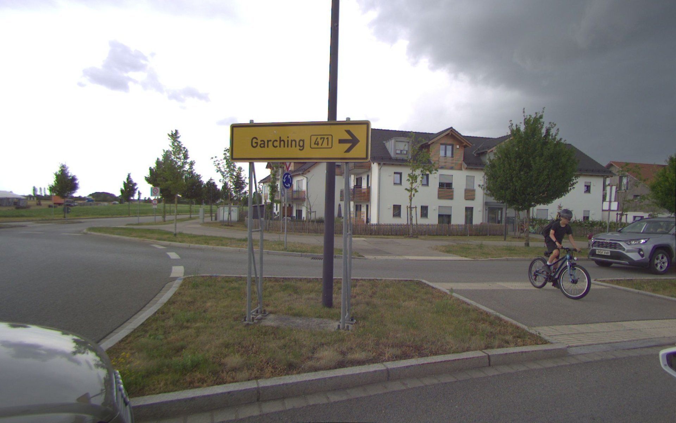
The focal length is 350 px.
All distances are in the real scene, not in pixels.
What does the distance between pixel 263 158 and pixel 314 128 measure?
28.7 inches

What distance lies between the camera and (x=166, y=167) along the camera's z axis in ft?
59.0

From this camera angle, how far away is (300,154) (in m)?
4.09

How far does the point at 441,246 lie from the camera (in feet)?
51.0

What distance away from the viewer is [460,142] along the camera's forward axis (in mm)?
33246

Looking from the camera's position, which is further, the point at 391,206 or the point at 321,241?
the point at 391,206

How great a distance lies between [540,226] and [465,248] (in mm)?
7577

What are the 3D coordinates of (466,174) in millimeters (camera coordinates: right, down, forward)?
(12202, -3698, 33506)

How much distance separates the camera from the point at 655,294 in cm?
666

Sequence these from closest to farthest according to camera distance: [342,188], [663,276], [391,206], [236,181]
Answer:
[663,276] < [391,206] < [236,181] < [342,188]

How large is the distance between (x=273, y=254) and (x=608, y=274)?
9.55 meters

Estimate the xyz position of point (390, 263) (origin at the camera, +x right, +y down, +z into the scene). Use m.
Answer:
(1.46, 1.39, 10.17)

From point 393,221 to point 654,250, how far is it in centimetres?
1832

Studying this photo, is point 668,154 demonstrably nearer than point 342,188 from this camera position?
Yes

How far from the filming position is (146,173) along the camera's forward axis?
34725 millimetres

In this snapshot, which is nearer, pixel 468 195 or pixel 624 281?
pixel 624 281

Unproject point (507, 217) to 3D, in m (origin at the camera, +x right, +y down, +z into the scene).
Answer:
(16.40, 0.34, 34.01)

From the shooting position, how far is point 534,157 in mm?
16869

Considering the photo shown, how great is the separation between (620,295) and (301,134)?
6655 millimetres

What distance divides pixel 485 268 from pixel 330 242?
8.34 metres

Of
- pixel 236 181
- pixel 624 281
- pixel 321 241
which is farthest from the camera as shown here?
pixel 236 181

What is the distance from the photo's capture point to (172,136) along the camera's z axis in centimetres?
1806

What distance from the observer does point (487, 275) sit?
845 cm
